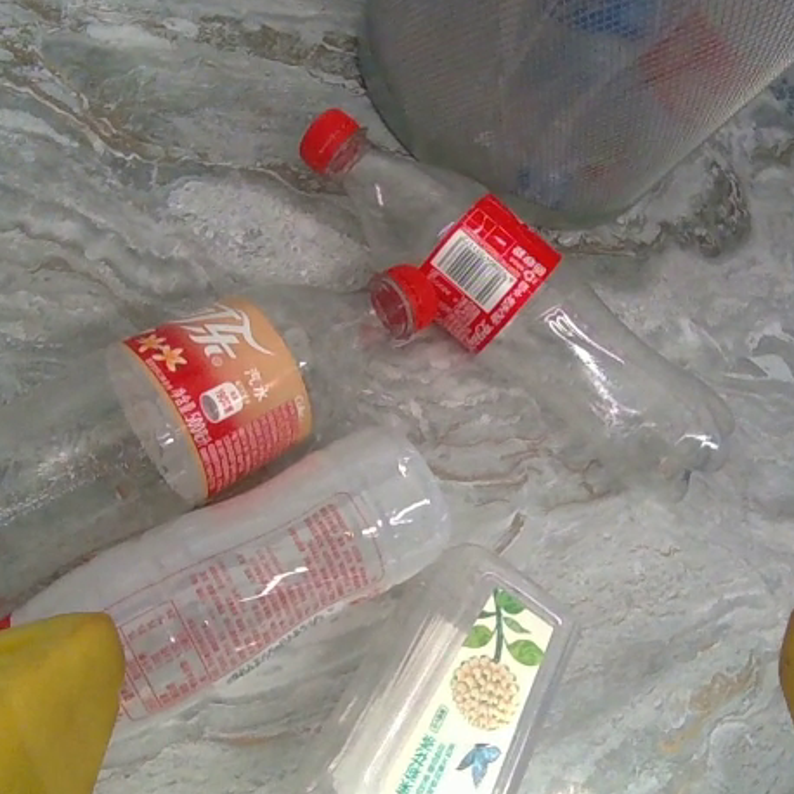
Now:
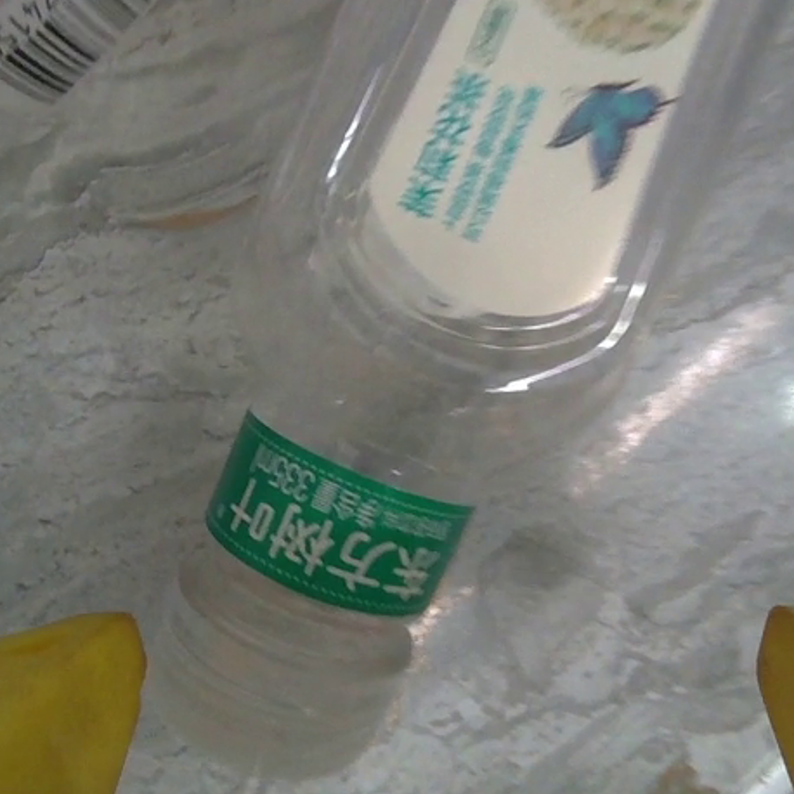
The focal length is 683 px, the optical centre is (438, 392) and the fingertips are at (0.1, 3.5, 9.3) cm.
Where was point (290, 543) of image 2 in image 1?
out of view
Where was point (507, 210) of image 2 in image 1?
out of view
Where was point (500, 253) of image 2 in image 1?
out of view
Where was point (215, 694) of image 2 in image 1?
out of view
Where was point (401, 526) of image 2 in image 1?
out of view
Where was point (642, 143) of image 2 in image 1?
[493, 769]
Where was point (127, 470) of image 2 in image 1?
out of view
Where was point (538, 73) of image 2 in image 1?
[454, 737]
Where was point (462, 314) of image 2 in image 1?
out of view
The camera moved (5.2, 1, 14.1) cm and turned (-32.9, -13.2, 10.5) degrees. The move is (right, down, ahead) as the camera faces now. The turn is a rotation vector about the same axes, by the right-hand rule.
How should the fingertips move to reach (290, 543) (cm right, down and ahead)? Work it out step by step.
In image 1: out of view, so can't triangulate
Depth by eye ≈ 9.4 cm
Right of the camera = (x - centre x) · depth / focal length = (290 - 438) · 9.4 / 683 = -2.0 cm
Down from the camera = (y - centre y) · depth / focal length = (543 - 392) · 9.4 / 683 = 2.1 cm
Offset = (right, down, depth) - fingertips = (-2.0, 2.1, 9.4) - (0.1, 3.5, 9.3) = (-2.1, -1.4, 0.1) cm
Is that point where the fingertips would close? maybe
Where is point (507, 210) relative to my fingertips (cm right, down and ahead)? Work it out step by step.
In image 1: out of view, so can't triangulate
Depth by eye ≈ 8.3 cm
Right of the camera = (x - centre x) · depth / focal length = (507 - 438) · 8.3 / 683 = 0.8 cm
Down from the camera = (y - centre y) · depth / focal length = (210 - 392) · 8.3 / 683 = -2.2 cm
Offset = (right, down, depth) - fingertips = (0.8, -2.2, 8.3) - (0.1, 3.5, 9.3) = (0.7, -5.7, -1.0) cm
Is that point where the fingertips would close? no
